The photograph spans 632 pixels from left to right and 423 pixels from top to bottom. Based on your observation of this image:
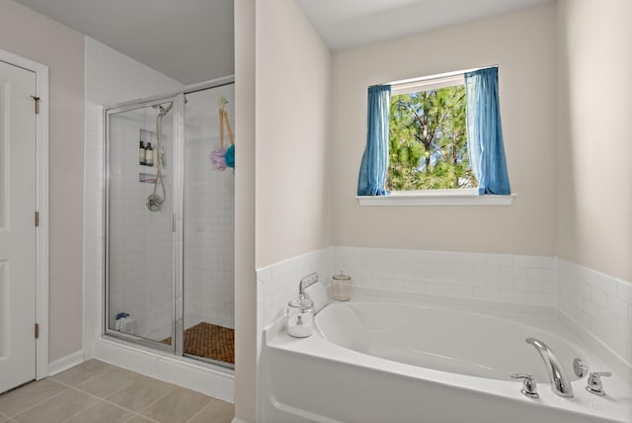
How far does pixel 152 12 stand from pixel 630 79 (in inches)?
109

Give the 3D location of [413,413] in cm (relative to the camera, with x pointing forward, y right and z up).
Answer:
(130, 42, -87)

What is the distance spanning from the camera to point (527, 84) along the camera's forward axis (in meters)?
2.02

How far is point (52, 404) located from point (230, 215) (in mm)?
1554

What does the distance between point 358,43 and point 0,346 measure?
3258 millimetres

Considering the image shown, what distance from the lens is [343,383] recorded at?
1.43 metres

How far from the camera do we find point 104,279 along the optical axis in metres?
2.50

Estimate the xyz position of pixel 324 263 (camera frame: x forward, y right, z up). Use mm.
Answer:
(2406, 67, -413)

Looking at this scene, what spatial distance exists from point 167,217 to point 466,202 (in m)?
2.23

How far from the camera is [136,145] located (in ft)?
8.09

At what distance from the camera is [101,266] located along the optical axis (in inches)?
98.1

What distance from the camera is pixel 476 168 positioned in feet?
6.95

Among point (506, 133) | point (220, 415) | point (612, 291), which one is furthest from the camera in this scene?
point (506, 133)

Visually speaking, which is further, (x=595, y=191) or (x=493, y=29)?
(x=493, y=29)

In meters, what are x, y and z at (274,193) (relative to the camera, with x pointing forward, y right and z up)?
(1.72, -0.24, 0.10)

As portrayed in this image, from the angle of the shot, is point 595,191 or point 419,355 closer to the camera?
point 595,191

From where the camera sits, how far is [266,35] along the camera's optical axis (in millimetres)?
1650

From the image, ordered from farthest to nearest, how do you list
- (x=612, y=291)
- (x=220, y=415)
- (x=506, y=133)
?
(x=506, y=133) > (x=220, y=415) > (x=612, y=291)

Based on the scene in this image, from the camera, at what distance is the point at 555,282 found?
6.47ft

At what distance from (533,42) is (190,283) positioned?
9.72 ft

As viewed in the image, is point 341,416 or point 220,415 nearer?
point 341,416

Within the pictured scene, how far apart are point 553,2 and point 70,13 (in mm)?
3286

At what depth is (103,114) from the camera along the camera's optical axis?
2.51 meters
